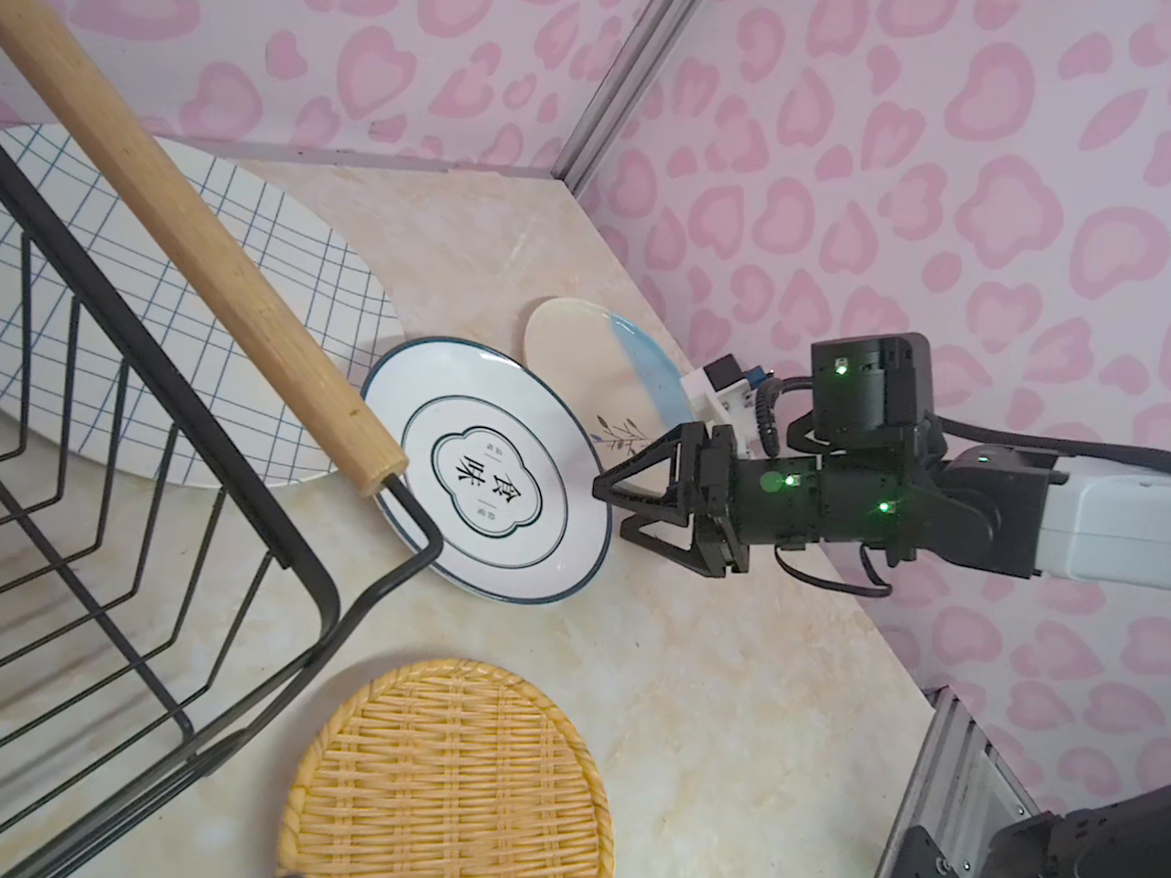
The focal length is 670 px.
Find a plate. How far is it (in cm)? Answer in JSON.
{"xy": [502, 453], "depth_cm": 51.3}
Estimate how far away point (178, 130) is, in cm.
49.1
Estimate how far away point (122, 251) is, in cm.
39.7
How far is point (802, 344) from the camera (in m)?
0.756
